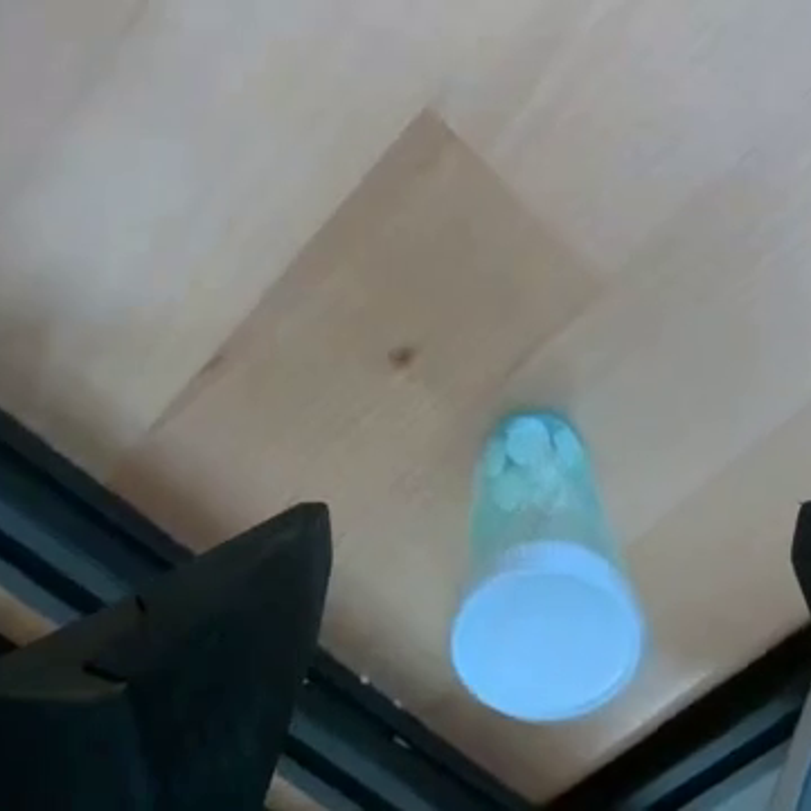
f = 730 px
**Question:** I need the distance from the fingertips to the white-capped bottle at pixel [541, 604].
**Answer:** 15 mm

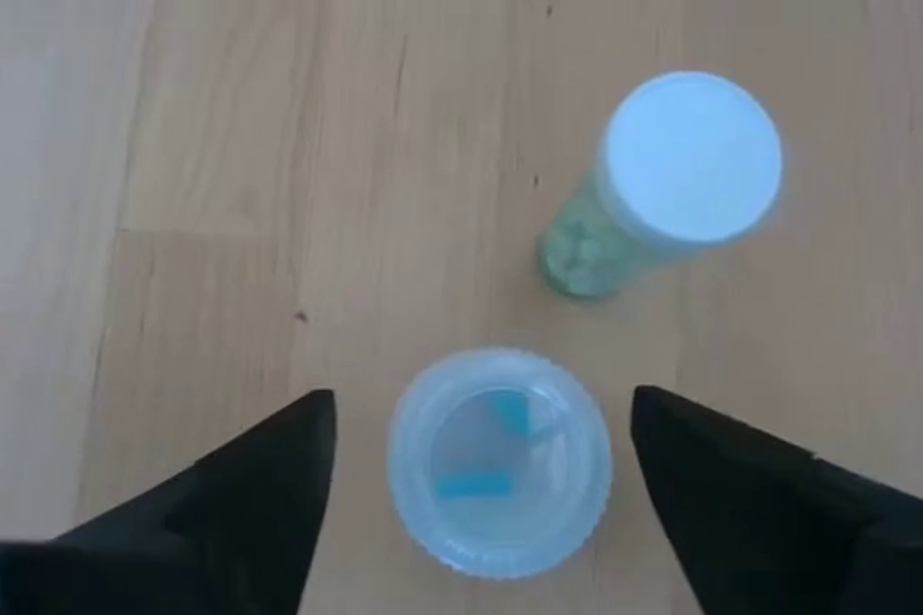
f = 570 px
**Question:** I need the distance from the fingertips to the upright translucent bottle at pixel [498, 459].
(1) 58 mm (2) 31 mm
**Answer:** 2

